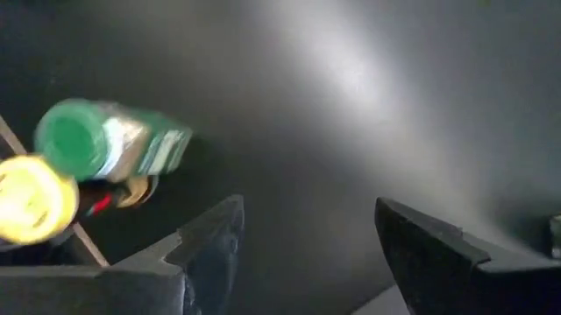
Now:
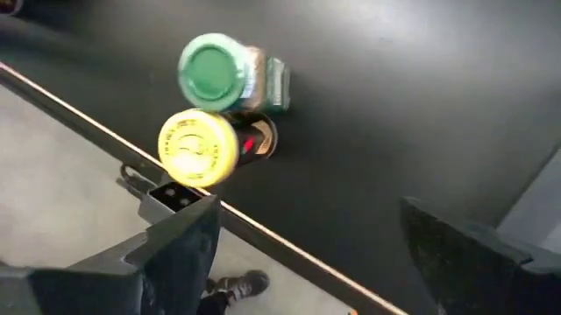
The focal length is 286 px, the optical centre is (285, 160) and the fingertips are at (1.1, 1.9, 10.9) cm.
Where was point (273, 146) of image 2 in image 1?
[147, 197]
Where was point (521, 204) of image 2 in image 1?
out of view
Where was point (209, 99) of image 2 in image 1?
[67, 162]
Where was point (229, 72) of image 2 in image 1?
[89, 148]
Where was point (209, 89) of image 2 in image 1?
[65, 153]
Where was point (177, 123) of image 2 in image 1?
[16, 170]
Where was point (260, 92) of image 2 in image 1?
[128, 167]
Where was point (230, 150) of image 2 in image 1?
[67, 210]
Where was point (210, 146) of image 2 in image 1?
[44, 203]
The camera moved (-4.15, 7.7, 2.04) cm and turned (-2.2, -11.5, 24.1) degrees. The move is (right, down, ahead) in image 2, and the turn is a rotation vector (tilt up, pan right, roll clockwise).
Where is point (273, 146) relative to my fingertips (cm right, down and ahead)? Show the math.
In image 1: (147, 197)
Lens distortion: small
Without the rotation = (147, 197) rotated by (2.2, 11.5, -24.1) degrees = (234, 222)
Shift in y = 222 − 146 = 76 px
Pixels from centre = 222 − 160 = 62 px
Depth = (focal length × move down − pixels from centre × move ahead) / shift = (286 × 7.7 − 62 × 2.04) / 76 = (2202.2 − 126.48) / 76 = 2075.72 / 76 = 27.3 cm
Right of the camera = (x − centre x) × depth / focal length = (273 − 285) × 27.3 / 286 = -1.1 cm
Down from the camera = (y − centre y) × depth / focal length = (146 − 160) × 27.3 / 286 = -1.3 cm
From the fingertips = (right, down, depth) − fingertips = (-1.1, -1.3, 27.3) − (1.1, 1.9, 10.9) = (-2.2, -3.2, 16.4) cm
Would closing now pinch that exact spot? no
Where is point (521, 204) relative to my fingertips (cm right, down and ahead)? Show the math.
In image 1: out of view, so can't triangulate
Estimated depth ≈ 22.6 cm
Right of the camera ≈ 19.0 cm
Down from the camera ≈ 3.5 cm
From the fingertips = (right, down, depth) − fingertips = (19.0, 3.5, 22.6) − (1.1, 1.9, 10.9) = (17.9, 1.6, 11.7) cm
Would closing now pinch that exact spot? no
